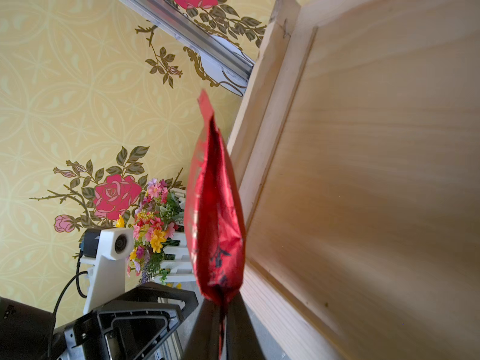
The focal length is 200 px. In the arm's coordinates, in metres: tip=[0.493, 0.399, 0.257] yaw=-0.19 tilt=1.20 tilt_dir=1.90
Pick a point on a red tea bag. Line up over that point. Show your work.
Red tea bag: at (211, 182)
Spot straight below the gripper: (262, 299)
Offset right in the picture ≈ 0.027 m (measured parallel to the ground, though from here the point appears left of the landing spot)
Offset up in the picture ≈ 0.038 m
Picture right, in the arm's axes = (cos(yaw), sin(yaw)) = (cos(-0.19), sin(-0.19)) = (0.982, -0.189)
Picture up, in the arm's axes = (-sin(yaw), cos(yaw)) = (0.189, 0.982)
Move = offset right * picture right + offset up * picture up = 0.027 * (0.982, -0.189) + 0.038 * (0.189, 0.982) = (0.034, 0.032) m
New position = tip + move = (0.493, 0.399) + (0.034, 0.032) = (0.527, 0.431) m
Length of the move = sqrt(0.034^2 + 0.032^2) = 0.047 m
Lined up before the move (within 0.02 m)? 0.047 >= 0.02, so no
